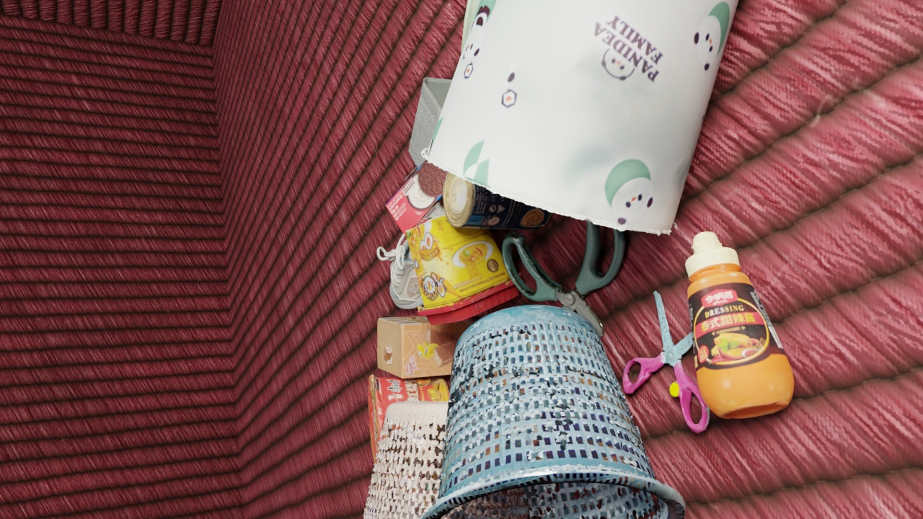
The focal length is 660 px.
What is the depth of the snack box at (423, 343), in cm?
97.2
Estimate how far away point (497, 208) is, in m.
0.727
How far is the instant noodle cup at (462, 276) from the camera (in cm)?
82.0
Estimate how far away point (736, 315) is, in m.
0.485
